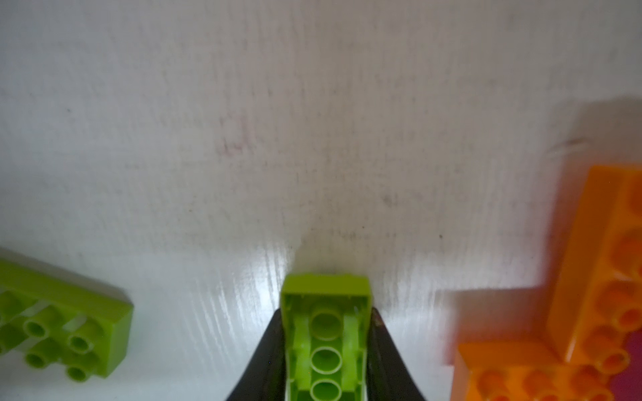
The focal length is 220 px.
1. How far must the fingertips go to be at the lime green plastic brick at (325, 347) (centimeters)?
1.3
